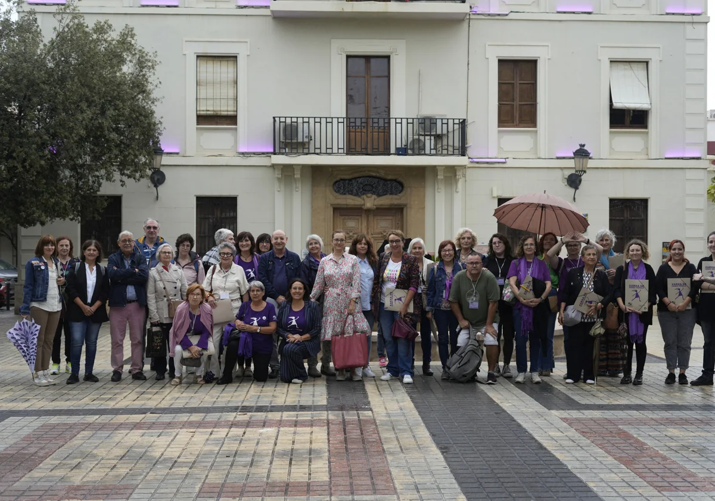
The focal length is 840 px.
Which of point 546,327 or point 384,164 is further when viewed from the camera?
point 384,164

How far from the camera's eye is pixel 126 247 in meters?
10.2

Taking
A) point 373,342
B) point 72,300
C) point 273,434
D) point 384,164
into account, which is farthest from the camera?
point 384,164

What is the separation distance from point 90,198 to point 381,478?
48.2ft

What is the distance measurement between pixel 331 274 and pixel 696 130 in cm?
1413

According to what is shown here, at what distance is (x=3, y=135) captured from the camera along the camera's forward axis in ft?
55.9

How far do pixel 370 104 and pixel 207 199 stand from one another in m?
4.62

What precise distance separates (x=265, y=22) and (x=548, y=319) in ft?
41.5

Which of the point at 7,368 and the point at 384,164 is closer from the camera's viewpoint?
the point at 7,368

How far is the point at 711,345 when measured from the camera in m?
9.90

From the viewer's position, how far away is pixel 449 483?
5859mm

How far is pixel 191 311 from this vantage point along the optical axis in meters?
9.84

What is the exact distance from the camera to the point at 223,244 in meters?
10.1

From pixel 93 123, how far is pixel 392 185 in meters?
7.17

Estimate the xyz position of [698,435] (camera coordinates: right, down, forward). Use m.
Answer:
(2.99, 1.61, 7.34)

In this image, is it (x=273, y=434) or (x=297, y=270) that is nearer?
(x=273, y=434)

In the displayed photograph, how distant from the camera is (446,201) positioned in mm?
20516

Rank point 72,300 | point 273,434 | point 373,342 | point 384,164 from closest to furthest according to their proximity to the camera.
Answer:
1. point 273,434
2. point 72,300
3. point 373,342
4. point 384,164

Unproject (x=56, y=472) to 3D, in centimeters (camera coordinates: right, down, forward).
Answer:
(-221, 163, 616)

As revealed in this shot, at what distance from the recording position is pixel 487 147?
807 inches

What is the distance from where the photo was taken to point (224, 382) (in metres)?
9.92

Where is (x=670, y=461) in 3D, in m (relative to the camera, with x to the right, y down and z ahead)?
(2.41, 1.62, 6.46)

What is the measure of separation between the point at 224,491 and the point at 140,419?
257cm
